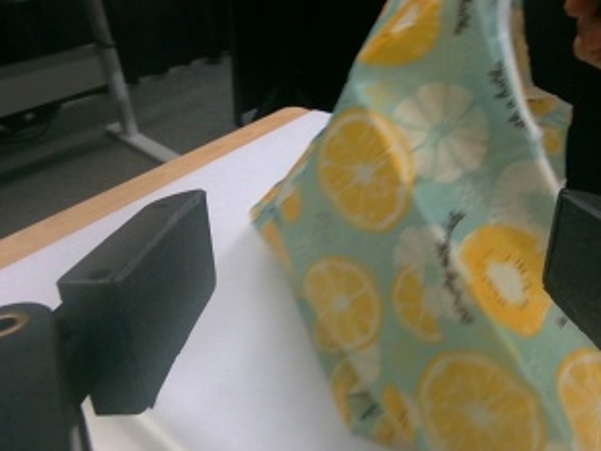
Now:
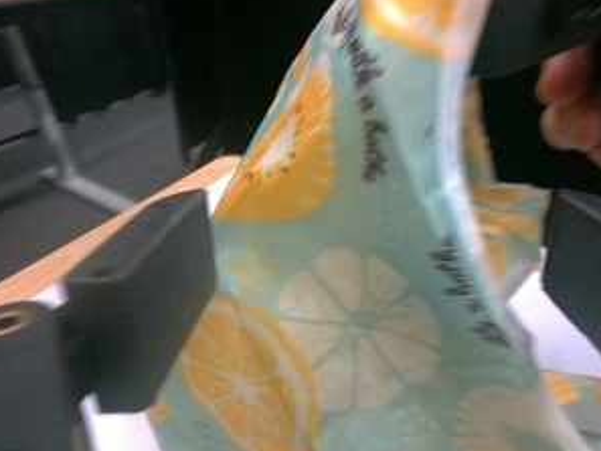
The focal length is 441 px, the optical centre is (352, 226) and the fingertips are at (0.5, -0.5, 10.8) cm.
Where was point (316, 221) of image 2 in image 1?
[423, 64]
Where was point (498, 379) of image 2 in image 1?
[521, 154]
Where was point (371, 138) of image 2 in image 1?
[462, 7]
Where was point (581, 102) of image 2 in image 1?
[597, 17]
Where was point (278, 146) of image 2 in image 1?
[404, 19]
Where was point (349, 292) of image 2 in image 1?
[435, 110]
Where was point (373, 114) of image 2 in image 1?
out of view
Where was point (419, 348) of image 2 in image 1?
[475, 145]
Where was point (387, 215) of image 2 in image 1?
[465, 53]
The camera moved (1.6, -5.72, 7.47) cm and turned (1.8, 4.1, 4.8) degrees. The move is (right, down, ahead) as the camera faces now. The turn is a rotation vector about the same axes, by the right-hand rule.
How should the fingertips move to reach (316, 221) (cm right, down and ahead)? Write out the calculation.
Same point in image 1: (423, 64)
Lens distortion: small
With the camera's turn undone = (423, 64) rotated by (-1.8, -4.1, -4.8) degrees = (377, 77)
Disparity in y = 77 - 221 = -144 px
Pixels from centre = 77 - 226 = -149 px
Depth = (focal length * move down - pixels from centre * move ahead) / disparity = (441 * (-5.72) - (-149) * 7.47) / (-144) = (-2522.52 - (-1113.03)) / (-144) = -1409.49 / (-144) = 9.8 cm
Right of the camera = (x - centre x) * depth / focal length = (316 - 352) * 9.8 / 441 = -0.8 cm
Down from the camera = (y - centre y) * depth / focal length = (221 - 226) * 9.8 / 441 = -0.1 cm
Offset = (right, down, depth) - fingertips = (-0.8, -0.1, 9.8) - (0.5, -0.5, 10.8) = (-1.3, 0.4, -1.0) cm
Between the fingers? yes
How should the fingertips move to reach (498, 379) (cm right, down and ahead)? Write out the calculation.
Same point in image 1: (521, 154)
Lens distortion: small
With the camera's turn undone = (521, 154) rotated by (-1.8, -4.1, -4.8) degrees = (479, 158)
Disparity in y = 158 - 379 = -221 px
Pixels from centre = 158 - 226 = -68 px
Depth = (focal length * move down - pixels from centre * move ahead) / disparity = (441 * (-5.72) - (-68) * 7.47) / (-221) = (-2522.52 - (-507.96)) / (-221) = -2014.56 / (-221) = 9.1 cm
Right of the camera = (x - centre x) * depth / focal length = (498 - 352) * 9.1 / 441 = 3.0 cm
Down from the camera = (y - centre y) * depth / focal length = (379 - 226) * 9.1 / 441 = 3.2 cm
Offset = (right, down, depth) - fingertips = (3.0, 3.2, 9.1) - (0.5, -0.5, 10.8) = (2.5, 3.7, -1.7) cm
Between the fingers? no
